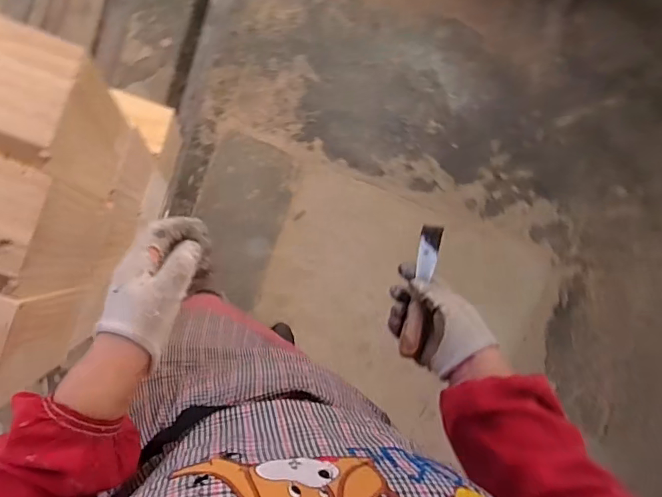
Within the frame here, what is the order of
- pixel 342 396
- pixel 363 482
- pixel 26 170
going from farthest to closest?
pixel 342 396
pixel 26 170
pixel 363 482

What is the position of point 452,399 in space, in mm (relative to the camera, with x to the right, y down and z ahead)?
(118, 154, 482)

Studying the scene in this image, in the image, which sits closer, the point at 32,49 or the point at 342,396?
the point at 32,49

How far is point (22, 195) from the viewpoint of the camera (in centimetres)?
36.9

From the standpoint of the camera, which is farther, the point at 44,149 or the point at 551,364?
the point at 551,364

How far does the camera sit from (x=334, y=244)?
1.495 metres

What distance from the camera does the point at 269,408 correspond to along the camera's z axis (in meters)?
0.355

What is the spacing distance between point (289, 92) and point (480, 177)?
0.734 metres

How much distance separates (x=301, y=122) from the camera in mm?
1533

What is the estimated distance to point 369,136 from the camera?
5.164 feet

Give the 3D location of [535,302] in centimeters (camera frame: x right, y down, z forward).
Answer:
(72.3, 20.0, 179.9)

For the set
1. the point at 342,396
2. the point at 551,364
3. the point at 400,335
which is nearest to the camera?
the point at 342,396

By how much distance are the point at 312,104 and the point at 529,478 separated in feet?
4.319

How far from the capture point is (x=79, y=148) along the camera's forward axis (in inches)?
17.69

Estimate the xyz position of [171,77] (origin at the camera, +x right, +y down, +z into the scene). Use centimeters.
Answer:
(-50.9, -53.8, 140.6)

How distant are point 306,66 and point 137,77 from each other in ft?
1.754

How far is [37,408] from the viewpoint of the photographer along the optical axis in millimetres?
284

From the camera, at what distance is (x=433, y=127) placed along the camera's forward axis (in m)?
1.731

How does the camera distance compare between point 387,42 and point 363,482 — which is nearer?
point 363,482

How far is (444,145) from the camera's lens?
1741 millimetres

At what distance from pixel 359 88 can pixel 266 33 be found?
0.339 meters

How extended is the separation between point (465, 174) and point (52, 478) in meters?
1.658

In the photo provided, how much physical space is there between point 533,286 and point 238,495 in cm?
173.9
